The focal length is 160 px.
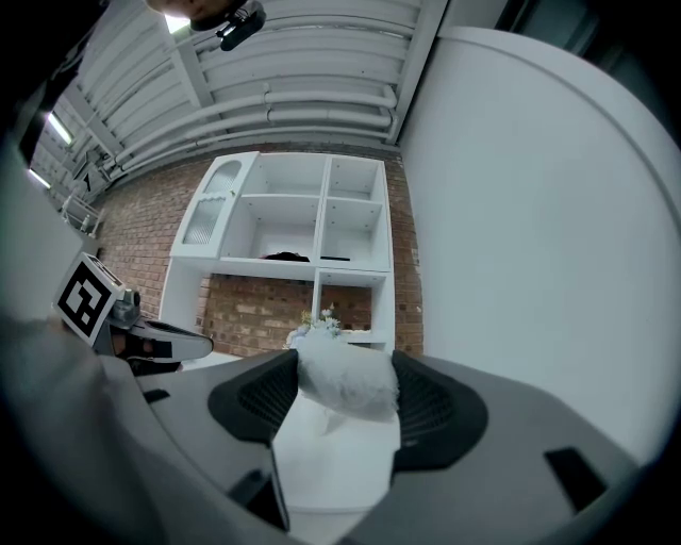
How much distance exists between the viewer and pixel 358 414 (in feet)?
0.25

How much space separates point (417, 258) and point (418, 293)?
22.6 centimetres

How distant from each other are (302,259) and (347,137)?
1365mm

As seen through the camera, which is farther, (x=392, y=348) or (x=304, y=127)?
(x=304, y=127)

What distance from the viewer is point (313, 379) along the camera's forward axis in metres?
0.08

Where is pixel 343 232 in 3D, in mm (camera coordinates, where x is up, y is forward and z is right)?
(223, 899, 0)

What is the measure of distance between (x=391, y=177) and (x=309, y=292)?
1.09 metres

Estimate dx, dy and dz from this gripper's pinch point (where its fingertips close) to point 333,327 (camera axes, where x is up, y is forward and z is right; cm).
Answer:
(-8.7, 28.3, -1.7)

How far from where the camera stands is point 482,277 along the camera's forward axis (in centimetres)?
48.0

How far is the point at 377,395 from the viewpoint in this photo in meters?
0.07

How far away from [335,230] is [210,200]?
67.7 cm

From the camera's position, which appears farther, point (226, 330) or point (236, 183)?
point (226, 330)

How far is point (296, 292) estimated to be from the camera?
33.38 inches

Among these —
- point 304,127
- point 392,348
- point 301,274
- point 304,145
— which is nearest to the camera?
point 392,348

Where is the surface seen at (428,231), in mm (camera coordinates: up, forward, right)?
(238, 874, 505)

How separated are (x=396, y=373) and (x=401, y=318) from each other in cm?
84.9

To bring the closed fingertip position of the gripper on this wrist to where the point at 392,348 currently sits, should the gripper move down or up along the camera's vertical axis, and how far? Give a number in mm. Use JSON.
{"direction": "down", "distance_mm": 218}

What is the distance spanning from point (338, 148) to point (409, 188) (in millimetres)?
720

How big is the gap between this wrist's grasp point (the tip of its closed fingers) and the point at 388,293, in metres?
0.51

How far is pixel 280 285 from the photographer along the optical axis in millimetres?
850

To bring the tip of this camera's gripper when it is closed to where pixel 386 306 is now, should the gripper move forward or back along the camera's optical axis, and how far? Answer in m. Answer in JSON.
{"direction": "forward", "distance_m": 0.473}

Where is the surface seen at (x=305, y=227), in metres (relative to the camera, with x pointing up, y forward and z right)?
(0.255, 0.889, -0.214)

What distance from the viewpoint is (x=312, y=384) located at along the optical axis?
0.08 m

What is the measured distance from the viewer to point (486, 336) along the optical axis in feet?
1.39

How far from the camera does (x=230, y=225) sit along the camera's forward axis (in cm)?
60.4

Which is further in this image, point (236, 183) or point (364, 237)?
point (364, 237)

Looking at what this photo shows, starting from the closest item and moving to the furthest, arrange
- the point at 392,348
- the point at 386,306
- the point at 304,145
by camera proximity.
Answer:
the point at 392,348 < the point at 386,306 < the point at 304,145
